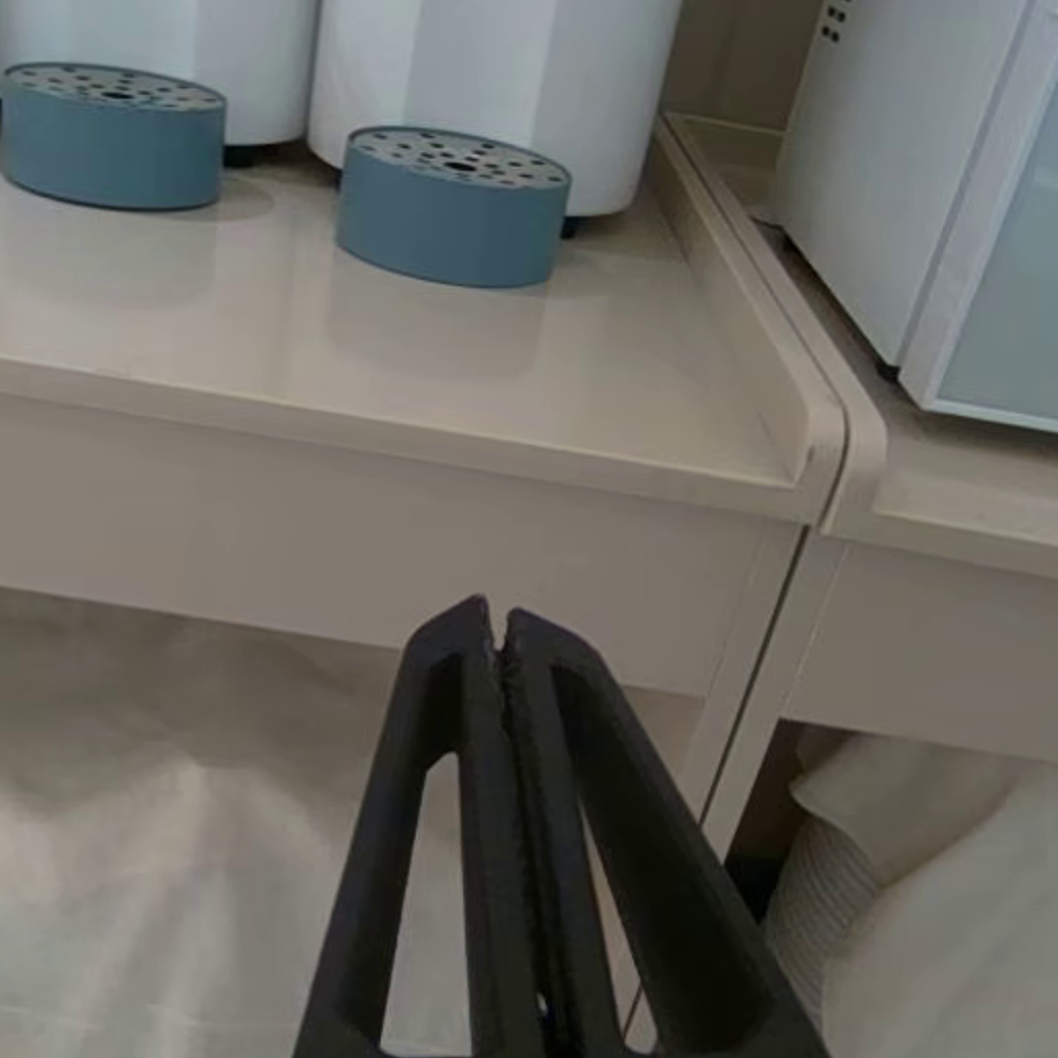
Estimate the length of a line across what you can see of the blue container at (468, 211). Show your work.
Real span ≈ 11.3 cm
Opposite edges: (341, 186), (561, 230)
Span in the image = √((561 − 341)² + (230 − 186)²) = 224 px
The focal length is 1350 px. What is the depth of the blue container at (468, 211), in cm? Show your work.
Distance from the camera = focal length × real span ÷ span in the image = 1350 × 11.3 ÷ 224 = 68.1 cm
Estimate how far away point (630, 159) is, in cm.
78.0
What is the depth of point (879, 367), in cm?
65.3
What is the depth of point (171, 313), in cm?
57.5
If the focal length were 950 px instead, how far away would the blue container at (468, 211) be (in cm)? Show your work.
Distance from the camera = focal length × real span ÷ span in the image = 950 × 11.3 ÷ 224 = 47.9 cm
